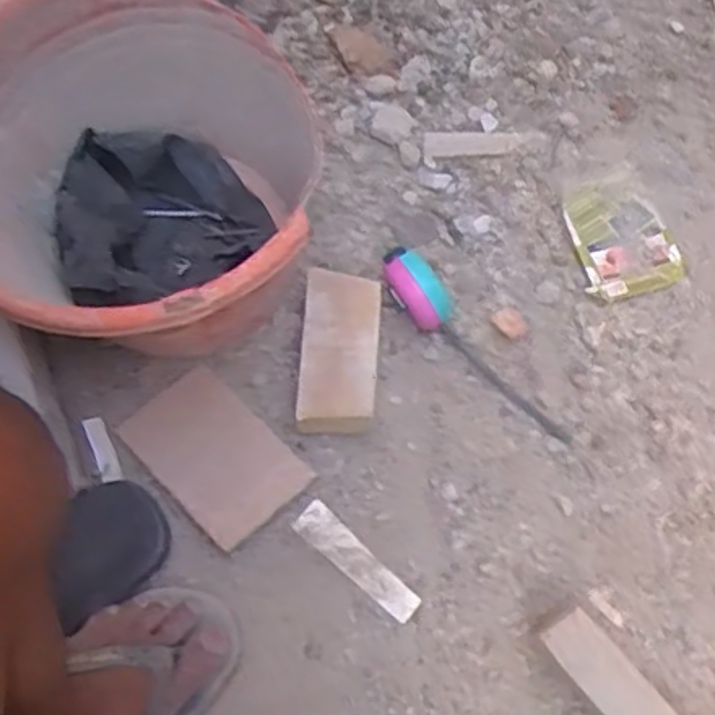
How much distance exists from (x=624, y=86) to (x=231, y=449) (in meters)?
0.485

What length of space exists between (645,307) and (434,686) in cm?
35.0

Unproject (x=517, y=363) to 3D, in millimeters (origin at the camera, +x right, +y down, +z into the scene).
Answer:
(132, 5, 778)

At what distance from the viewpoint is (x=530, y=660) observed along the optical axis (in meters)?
0.692

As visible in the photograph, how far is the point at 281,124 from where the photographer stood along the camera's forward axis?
814 mm

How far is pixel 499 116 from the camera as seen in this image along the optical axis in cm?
86.3

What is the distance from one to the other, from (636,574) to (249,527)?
0.981 ft

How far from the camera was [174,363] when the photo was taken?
78.0 cm

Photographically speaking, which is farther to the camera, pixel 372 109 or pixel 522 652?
pixel 372 109

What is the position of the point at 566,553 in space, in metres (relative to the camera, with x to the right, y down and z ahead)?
(0.161, 0.151, 0.722)

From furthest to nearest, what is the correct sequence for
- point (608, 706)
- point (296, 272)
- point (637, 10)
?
1. point (637, 10)
2. point (296, 272)
3. point (608, 706)

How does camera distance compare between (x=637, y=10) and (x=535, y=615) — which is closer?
(x=535, y=615)

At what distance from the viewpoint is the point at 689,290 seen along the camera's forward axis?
0.786m

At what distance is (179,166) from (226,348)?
0.526 ft

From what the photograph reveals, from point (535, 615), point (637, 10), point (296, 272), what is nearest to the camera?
point (535, 615)

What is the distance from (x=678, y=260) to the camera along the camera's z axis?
78.7 cm

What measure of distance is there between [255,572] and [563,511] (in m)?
0.240

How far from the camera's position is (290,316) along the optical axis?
791 mm

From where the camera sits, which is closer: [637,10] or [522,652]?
[522,652]

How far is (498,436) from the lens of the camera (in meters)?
0.763

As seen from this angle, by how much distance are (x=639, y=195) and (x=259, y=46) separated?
1.128 feet

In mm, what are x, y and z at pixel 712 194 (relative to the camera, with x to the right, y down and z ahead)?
(296, -136, 789)

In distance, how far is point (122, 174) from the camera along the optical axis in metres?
0.796
